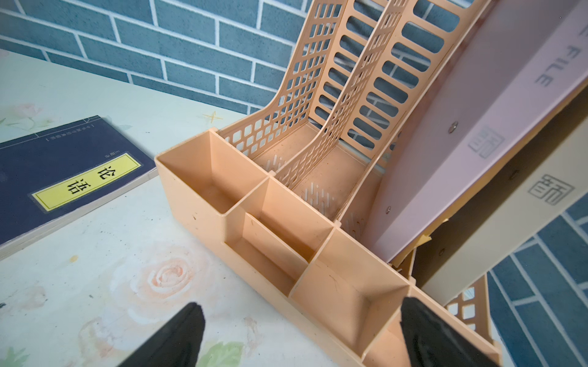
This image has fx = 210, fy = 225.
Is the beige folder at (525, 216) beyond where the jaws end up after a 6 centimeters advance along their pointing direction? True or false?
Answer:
false
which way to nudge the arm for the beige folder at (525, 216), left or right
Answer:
right
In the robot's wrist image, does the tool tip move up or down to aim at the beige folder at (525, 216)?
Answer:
up
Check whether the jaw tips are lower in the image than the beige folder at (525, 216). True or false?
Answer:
true
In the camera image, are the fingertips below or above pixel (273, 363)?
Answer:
above
